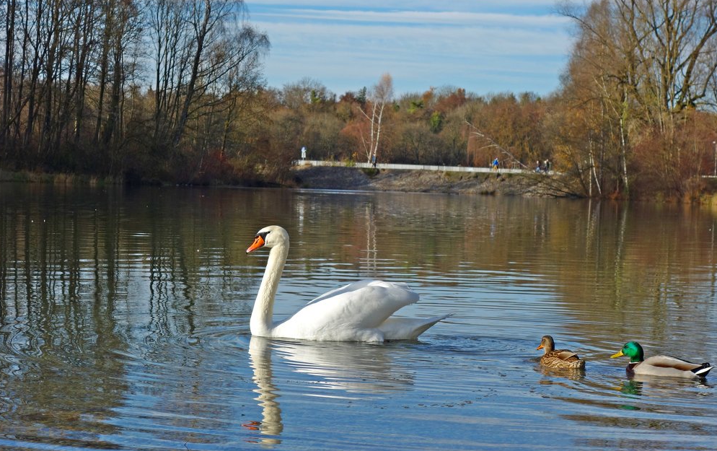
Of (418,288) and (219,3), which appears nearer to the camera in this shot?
(418,288)

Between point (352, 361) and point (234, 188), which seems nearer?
point (352, 361)

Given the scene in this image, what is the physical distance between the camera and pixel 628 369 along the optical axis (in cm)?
866

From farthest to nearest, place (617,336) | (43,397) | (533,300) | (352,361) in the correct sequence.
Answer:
(533,300)
(617,336)
(352,361)
(43,397)

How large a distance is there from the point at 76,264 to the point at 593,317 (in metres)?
7.88

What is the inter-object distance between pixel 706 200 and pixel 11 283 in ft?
162

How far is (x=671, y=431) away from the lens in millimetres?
6723

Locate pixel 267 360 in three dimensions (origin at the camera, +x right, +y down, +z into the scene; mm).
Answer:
(-772, 1141, 8870)

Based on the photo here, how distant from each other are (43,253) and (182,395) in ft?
34.5

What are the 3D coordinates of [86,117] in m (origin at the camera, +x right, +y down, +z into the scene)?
(-14.34, -5.68, 55.21)

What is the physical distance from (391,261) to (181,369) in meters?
9.79

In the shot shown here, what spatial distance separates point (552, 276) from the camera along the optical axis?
644 inches

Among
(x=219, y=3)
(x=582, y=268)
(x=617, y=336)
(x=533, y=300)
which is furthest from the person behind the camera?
(x=219, y=3)

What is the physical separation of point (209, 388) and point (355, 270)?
8.74 m

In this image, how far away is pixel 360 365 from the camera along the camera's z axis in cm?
876

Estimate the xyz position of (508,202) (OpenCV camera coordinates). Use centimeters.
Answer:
(821, -126, 5699)

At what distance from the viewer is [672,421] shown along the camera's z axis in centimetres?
704

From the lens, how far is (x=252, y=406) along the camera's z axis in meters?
7.06

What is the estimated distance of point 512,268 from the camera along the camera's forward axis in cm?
1739

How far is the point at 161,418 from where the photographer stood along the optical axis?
6.63 m

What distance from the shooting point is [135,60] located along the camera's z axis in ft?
183

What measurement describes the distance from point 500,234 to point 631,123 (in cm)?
3619
